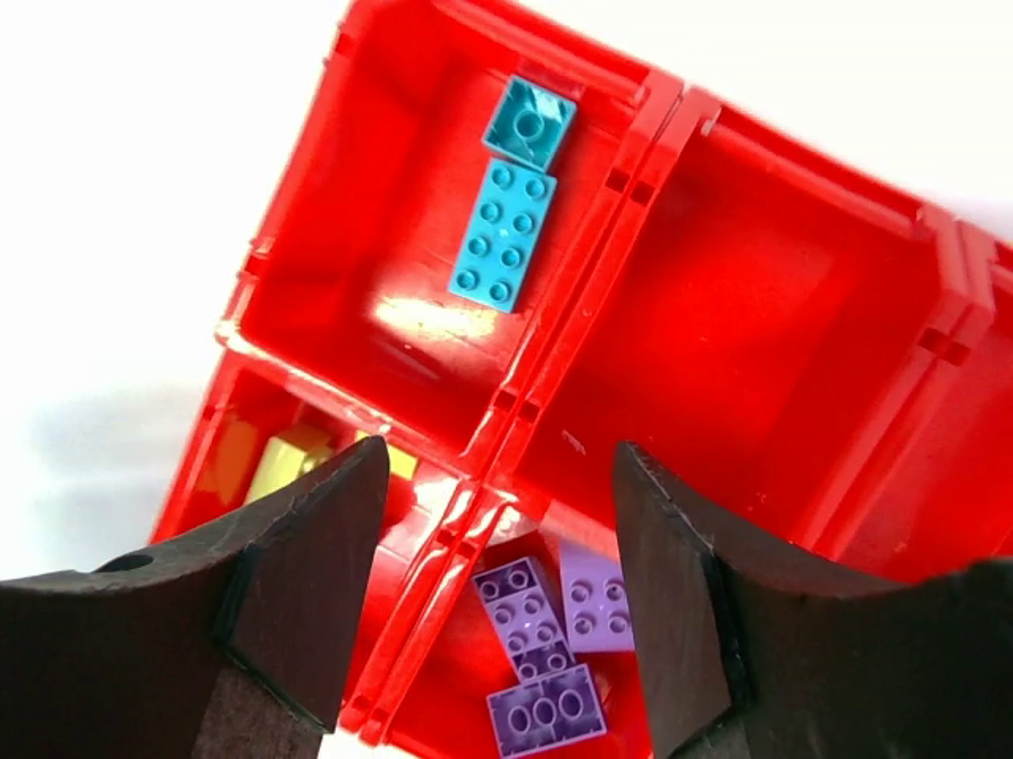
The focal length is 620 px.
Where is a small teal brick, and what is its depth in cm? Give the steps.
Location: (512, 206)
Endpoints: (480, 302), (524, 168)
Size in pixels = √((524 - 480)² + (302 - 168)²) = 141 px
Actual size ≈ 6.3 cm
Depth = focal length · actual size / size in pixels = 620 · 6.3 / 141 = 27.7 cm
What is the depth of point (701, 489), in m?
0.306
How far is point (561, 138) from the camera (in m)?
0.270
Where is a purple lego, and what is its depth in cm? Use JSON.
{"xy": [550, 712], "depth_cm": 31.3}
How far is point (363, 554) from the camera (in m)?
0.131
